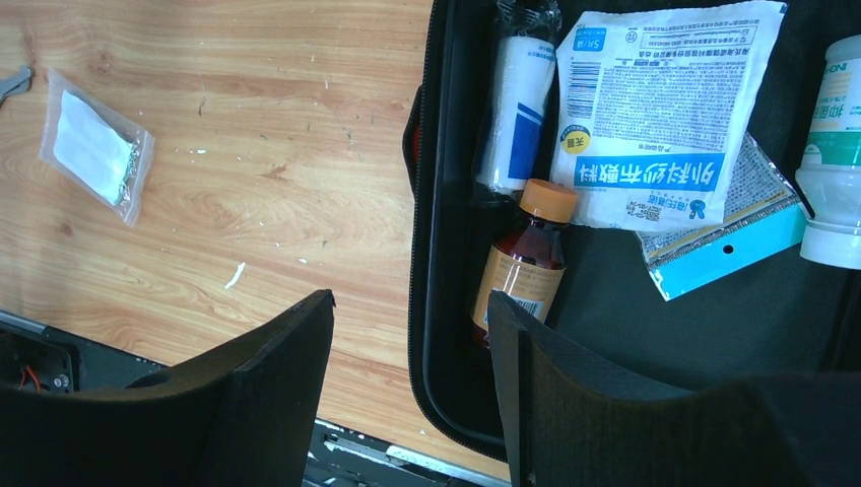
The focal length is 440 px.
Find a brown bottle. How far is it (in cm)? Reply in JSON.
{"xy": [524, 268], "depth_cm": 23.5}
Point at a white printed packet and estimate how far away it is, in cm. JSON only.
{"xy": [662, 68], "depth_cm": 20.2}
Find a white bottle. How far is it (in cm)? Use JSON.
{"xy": [830, 172], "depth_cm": 19.2}
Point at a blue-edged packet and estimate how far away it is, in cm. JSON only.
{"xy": [694, 256], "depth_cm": 23.8}
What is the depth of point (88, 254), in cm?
42.7
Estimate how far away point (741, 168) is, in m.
0.22
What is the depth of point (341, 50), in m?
0.30
